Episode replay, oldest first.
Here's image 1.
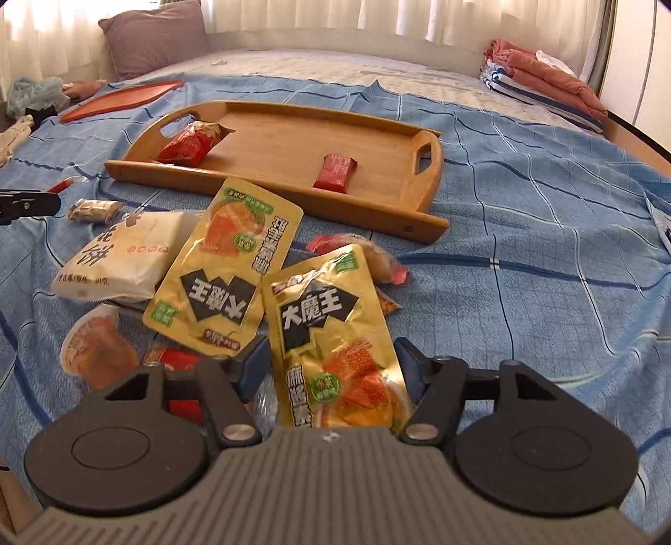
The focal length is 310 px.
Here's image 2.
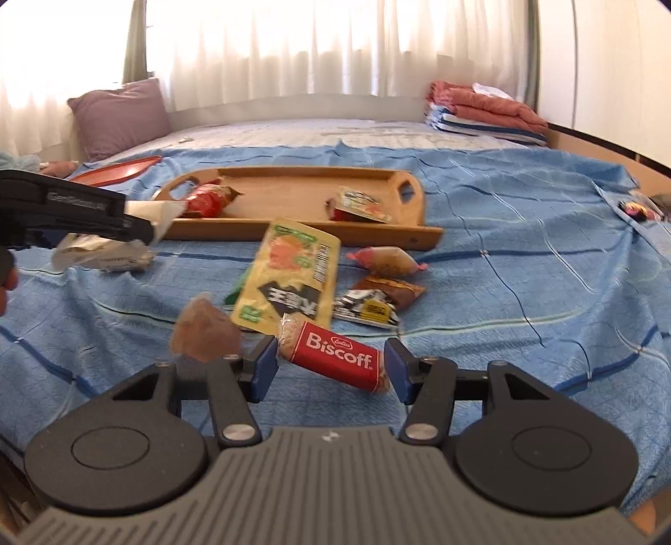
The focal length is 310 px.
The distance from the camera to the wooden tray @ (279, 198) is 43.2 centimetres.
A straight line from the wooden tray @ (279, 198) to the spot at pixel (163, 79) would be 177.1 centimetres long.
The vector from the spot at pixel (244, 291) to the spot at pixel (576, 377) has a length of 22.5 centimetres.
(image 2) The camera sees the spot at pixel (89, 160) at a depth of 109.6 centimetres.
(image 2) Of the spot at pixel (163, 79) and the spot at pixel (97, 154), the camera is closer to the spot at pixel (97, 154).
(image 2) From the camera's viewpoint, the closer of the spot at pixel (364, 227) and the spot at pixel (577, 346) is the spot at pixel (577, 346).
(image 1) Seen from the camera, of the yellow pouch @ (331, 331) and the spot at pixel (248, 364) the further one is the yellow pouch @ (331, 331).
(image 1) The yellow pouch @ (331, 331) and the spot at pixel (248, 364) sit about 5.0 centimetres from each other.
